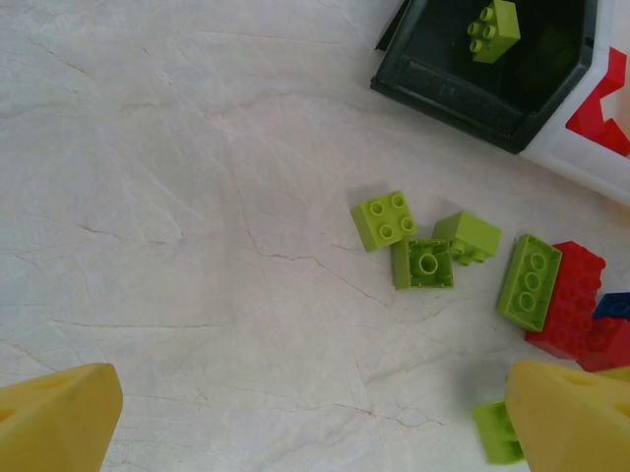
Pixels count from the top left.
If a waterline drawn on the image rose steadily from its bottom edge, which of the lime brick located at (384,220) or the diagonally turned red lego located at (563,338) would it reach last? the lime brick
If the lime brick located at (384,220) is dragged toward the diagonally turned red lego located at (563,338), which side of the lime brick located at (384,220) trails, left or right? left
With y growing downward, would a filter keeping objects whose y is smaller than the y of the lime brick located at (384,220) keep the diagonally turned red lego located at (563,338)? no
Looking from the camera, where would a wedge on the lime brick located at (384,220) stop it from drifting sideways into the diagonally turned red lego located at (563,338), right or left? right
